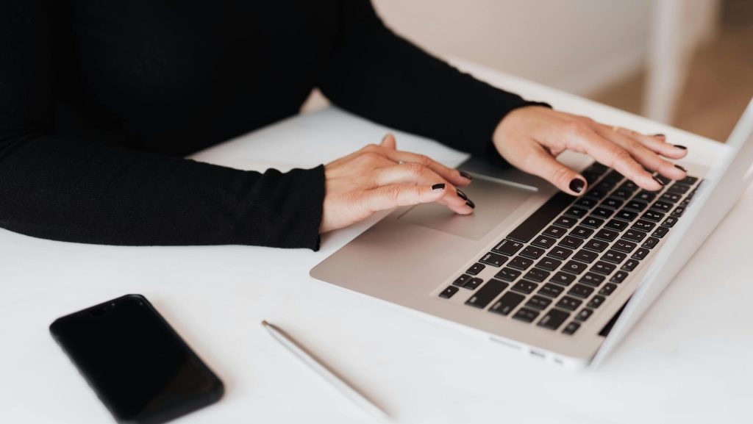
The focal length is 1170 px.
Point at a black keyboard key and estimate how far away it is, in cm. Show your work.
Pixel: (541, 217)
Edge pixels: (513, 239), (569, 195)
Size in the image = √((569 - 513)² + (239 - 195)²) = 71 px
Real size ≈ 5.7 cm
Distance = focal length · real size / size in the image = 1170 · 5.7 / 71 = 93.9 cm
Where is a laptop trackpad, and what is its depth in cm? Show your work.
Pixel: (484, 211)
Edge pixels: (398, 218), (535, 191)
Size in the image = √((535 - 398)² + (218 - 191)²) = 140 px
Real size ≈ 11.4 cm
Distance = focal length · real size / size in the image = 1170 · 11.4 / 140 = 95.3 cm
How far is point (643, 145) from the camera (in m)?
0.982
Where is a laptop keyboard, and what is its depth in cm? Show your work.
Pixel: (574, 250)
Edge pixels: (475, 307), (696, 178)
Size in the image = √((696 - 475)² + (307 - 178)²) = 256 px
Real size ≈ 19.1 cm
Distance = focal length · real size / size in the image = 1170 · 19.1 / 256 = 87.3 cm
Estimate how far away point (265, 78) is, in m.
1.150
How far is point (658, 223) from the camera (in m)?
0.907
